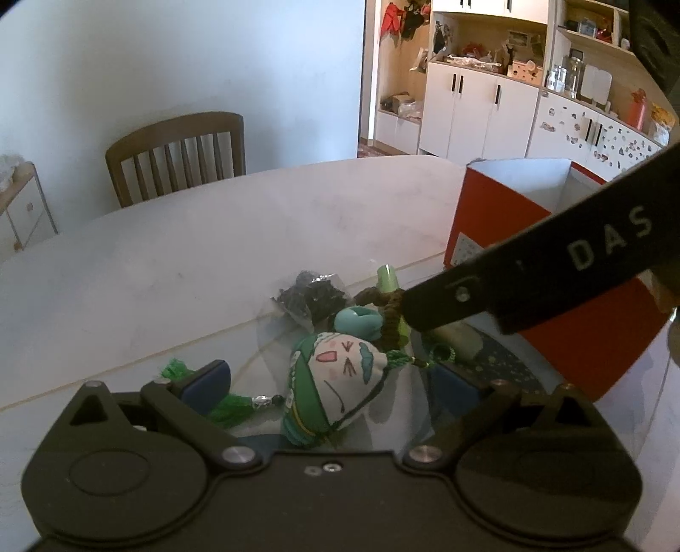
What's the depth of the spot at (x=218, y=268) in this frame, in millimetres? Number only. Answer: 298
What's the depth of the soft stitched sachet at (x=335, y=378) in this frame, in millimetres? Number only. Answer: 162
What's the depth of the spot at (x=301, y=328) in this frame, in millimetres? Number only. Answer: 246
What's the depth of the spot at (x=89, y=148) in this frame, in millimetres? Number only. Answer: 738
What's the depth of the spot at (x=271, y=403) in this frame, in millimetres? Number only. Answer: 194
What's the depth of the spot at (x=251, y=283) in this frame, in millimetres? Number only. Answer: 283
